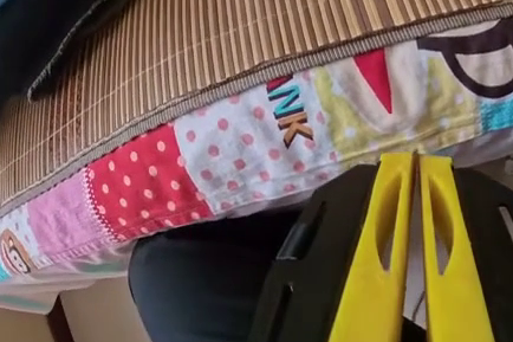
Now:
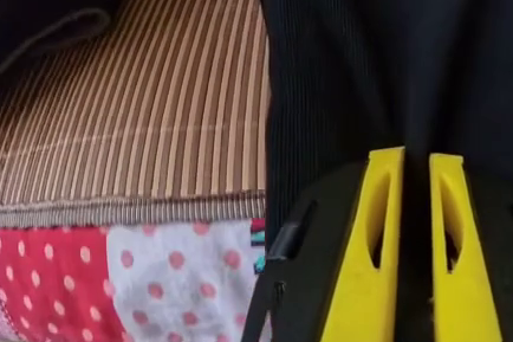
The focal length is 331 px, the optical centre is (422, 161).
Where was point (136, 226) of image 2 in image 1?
[192, 112]
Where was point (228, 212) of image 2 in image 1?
[250, 82]
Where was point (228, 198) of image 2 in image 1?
[248, 72]
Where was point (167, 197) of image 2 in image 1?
[208, 85]
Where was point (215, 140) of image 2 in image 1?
[232, 40]
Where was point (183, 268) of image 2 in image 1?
[229, 128]
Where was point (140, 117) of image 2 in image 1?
[176, 42]
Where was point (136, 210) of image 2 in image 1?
[190, 101]
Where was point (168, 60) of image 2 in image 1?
[185, 0]
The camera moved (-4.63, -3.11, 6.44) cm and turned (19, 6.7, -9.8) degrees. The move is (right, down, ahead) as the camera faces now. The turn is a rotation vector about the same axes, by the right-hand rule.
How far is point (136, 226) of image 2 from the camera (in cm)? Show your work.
Same point in image 1: (192, 112)
Lens distortion: too large to triangulate
Depth by eye ≈ 12.3 cm
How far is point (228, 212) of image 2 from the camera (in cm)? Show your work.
Same point in image 1: (250, 82)
Lens distortion: too large to triangulate
Depth by eye ≈ 13.9 cm
